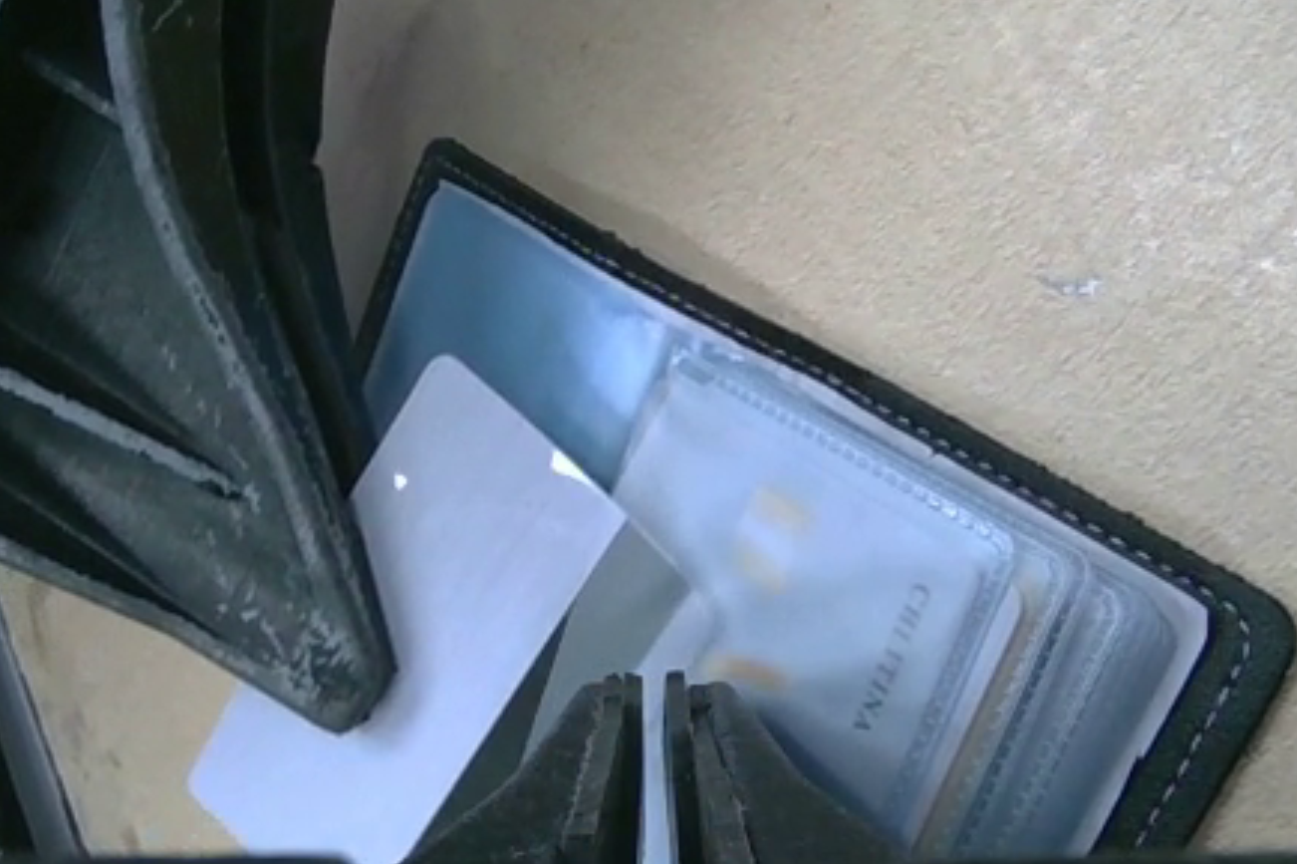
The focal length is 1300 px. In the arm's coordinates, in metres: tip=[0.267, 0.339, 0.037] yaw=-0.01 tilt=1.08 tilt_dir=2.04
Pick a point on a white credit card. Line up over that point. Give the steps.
White credit card: at (491, 524)
Spot straight below the gripper: (803, 724)
Error right in the picture ≈ -0.034 m
Error up in the picture ≈ 0.027 m
Picture right, in the arm's axes = (cos(yaw), sin(yaw)) = (cos(-0.01), sin(-0.01)) = (1.000, -0.010)
Picture up, in the arm's axes = (-sin(yaw), cos(yaw)) = (0.010, 1.000)
Move = error right × picture right + error up × picture up = -0.034 × (1.000, -0.010) + 0.027 × (0.010, 1.000) = (-0.034, 0.027) m
New position = tip + move = (0.267, 0.339) + (-0.034, 0.027) = (0.233, 0.366) m
Distance to move = √((-0.034)² + 0.027²) = 0.043 m
Lined up already (within 0.02 m)? 0.043 ≥ 0.02, so no
